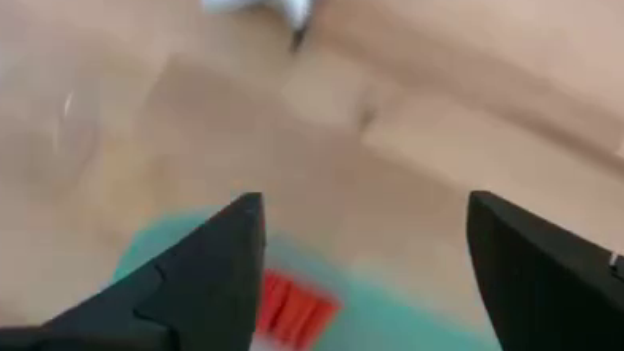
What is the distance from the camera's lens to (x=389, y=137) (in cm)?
23.3

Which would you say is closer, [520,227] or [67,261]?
[520,227]

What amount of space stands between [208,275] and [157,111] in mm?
179

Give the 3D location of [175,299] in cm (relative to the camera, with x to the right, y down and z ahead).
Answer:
(-1.7, 1.5, 6.5)

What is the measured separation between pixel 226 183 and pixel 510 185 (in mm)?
129

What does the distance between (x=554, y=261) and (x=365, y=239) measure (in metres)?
0.161

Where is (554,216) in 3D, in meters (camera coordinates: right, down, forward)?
(0.110, 0.018, 0.231)

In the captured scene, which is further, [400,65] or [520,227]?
[400,65]

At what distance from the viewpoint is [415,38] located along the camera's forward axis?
23.0cm

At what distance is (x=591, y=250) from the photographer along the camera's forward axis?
78 mm

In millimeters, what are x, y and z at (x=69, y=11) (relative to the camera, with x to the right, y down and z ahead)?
(-112, -75, 235)

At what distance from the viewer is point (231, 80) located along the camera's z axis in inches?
9.21

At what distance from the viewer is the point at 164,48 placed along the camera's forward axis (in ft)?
0.769

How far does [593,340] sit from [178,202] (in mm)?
196

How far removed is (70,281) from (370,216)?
0.139 m

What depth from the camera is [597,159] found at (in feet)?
0.753

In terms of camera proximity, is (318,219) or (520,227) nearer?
(520,227)

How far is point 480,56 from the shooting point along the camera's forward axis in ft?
0.753

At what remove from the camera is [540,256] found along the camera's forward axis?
78 mm

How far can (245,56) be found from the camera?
0.765 ft

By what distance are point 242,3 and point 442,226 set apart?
13.6 cm
